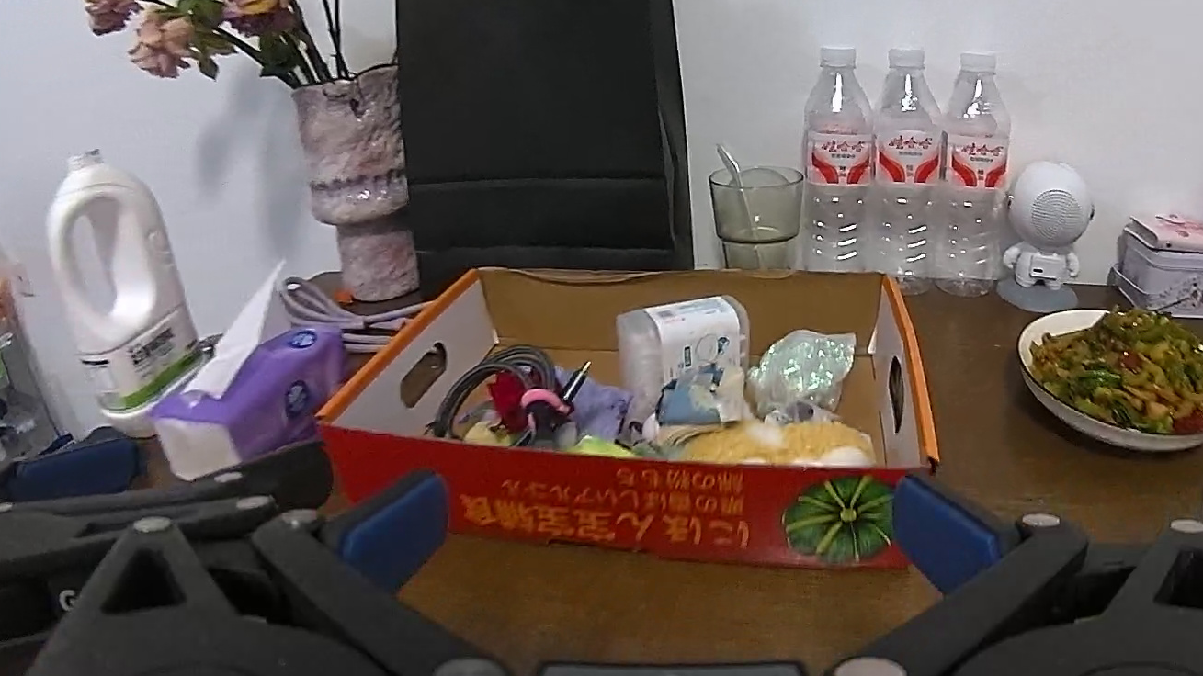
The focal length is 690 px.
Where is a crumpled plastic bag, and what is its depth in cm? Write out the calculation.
Position in the image: (803, 364)
Endpoints: (748, 372), (843, 382)
Apparent span = sqrt((843 - 748)^2 + (382 - 372)^2) = 96 px
Physical span ≈ 6.0 cm
Distance = focal length * physical span / apparent span = 690 * 6.0 / 96 = 43.1 cm
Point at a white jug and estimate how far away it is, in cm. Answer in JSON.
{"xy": [124, 286], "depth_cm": 44.7}
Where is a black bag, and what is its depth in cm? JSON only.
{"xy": [536, 104], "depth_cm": 56.2}
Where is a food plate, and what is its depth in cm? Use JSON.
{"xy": [1125, 378], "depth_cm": 37.1}
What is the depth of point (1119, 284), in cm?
59.7
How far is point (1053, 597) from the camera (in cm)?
7.3
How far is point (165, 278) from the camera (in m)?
0.469
